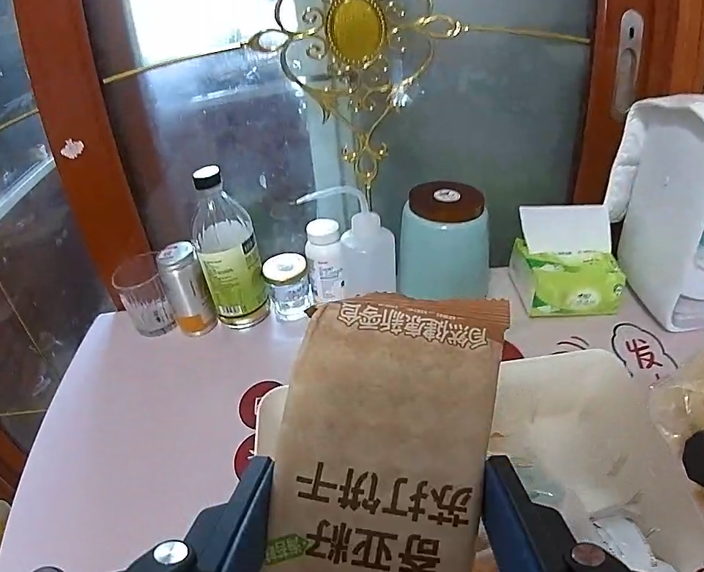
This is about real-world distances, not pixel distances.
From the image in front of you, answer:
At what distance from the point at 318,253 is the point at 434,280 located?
137mm

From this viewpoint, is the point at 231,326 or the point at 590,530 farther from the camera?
the point at 231,326

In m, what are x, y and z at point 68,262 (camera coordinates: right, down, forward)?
(-0.448, -0.053, 0.614)

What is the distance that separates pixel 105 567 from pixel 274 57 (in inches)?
21.40

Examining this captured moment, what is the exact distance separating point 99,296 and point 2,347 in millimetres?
306

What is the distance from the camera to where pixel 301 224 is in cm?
58.2

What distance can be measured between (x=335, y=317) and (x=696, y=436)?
0.13 m

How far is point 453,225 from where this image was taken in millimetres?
469

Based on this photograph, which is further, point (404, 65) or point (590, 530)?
point (404, 65)

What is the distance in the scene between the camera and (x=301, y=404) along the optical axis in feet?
0.38

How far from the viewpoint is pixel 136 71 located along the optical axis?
444 millimetres

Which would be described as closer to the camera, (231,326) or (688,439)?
(688,439)

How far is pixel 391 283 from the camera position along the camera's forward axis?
0.53 metres

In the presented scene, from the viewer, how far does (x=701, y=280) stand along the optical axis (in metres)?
0.40

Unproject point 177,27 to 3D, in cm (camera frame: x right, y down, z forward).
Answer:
(-19.7, -30.0, 42.4)

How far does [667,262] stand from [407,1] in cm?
42.1

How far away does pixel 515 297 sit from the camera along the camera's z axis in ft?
1.80

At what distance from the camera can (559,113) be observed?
0.52m

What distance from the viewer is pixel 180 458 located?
40.0cm

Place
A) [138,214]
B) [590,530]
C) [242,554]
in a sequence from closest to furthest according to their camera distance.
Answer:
[242,554] < [590,530] < [138,214]

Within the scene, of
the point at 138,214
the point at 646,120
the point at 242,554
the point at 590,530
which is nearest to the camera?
the point at 242,554

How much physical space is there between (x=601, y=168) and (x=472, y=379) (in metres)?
0.56

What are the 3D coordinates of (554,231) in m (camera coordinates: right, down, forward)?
(0.244, -0.073, 0.510)
